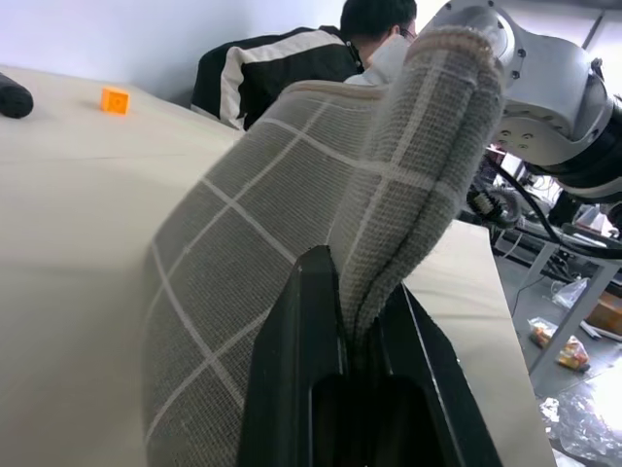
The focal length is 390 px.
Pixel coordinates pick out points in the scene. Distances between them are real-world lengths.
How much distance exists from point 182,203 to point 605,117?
0.25 meters

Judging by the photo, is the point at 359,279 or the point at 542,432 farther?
the point at 542,432

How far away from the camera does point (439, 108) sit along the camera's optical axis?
6.6 cm

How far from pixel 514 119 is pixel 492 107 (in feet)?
0.63

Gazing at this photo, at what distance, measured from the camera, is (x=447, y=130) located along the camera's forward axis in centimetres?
6.6

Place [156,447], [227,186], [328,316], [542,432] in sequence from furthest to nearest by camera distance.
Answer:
[542,432]
[227,186]
[156,447]
[328,316]

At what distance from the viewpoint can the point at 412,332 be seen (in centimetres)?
6.0

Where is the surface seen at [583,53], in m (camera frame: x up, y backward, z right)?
(0.106, -0.220, 0.159)

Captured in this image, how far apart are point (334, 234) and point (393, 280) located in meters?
0.02

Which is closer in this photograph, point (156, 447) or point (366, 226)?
point (366, 226)

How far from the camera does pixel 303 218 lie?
4.93 inches

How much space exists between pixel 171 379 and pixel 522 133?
239mm

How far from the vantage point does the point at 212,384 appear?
0.10 meters

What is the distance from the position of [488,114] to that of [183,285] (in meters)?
0.12

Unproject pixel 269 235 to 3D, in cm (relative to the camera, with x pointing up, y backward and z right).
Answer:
(-0.1, -13.0, -1.4)

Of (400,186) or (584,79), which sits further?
(584,79)

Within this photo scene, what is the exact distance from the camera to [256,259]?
0.13m

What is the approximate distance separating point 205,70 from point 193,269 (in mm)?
804

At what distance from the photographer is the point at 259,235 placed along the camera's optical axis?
0.13 metres

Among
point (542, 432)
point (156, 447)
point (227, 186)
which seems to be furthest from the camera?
point (542, 432)

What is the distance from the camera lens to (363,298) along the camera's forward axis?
0.06 metres

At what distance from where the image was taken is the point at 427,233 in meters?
0.07

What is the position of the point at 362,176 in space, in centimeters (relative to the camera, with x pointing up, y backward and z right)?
(1.1, -7.1, 1.0)
